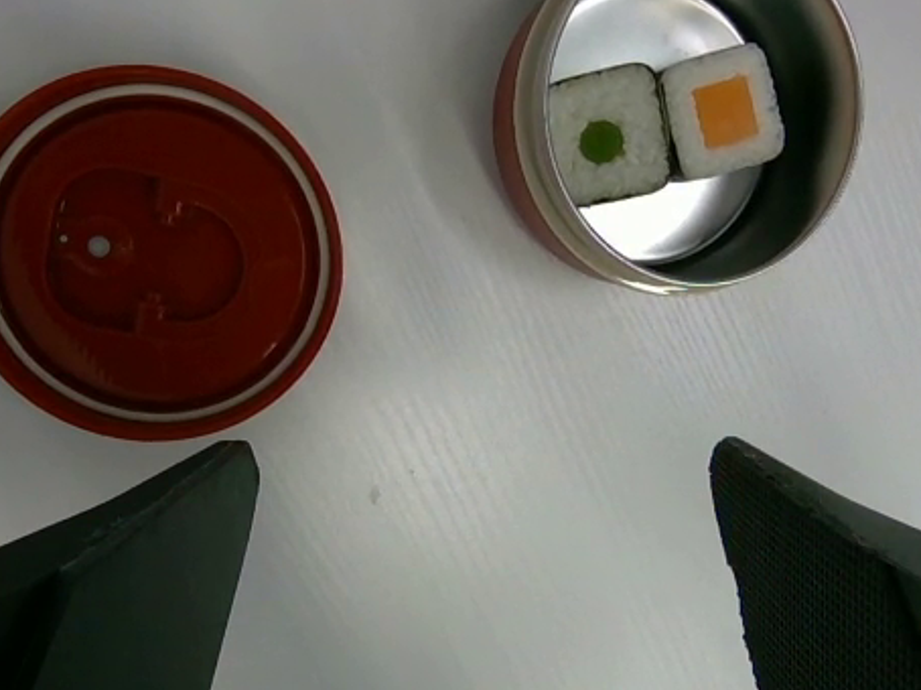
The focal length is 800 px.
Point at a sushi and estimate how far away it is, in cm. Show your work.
Location: (611, 145)
Endpoints: (596, 73), (621, 198)
Span in pixels = √((621 − 596)² + (198 − 73)²) = 127 px
True span ≈ 4.0 cm
Distance = focal length × true span / span in pixels = 800 × 4.0 / 127 = 25.2 cm
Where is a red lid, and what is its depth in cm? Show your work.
Location: (147, 256)
Endpoints: (144, 67), (144, 439)
Span in pixels = 439 − 67 = 372 px
True span ≈ 11.7 cm
Distance = focal length × true span / span in pixels = 800 × 11.7 / 372 = 25.2 cm
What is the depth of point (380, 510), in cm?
29.4
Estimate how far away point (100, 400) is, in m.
0.257
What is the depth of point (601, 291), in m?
0.301
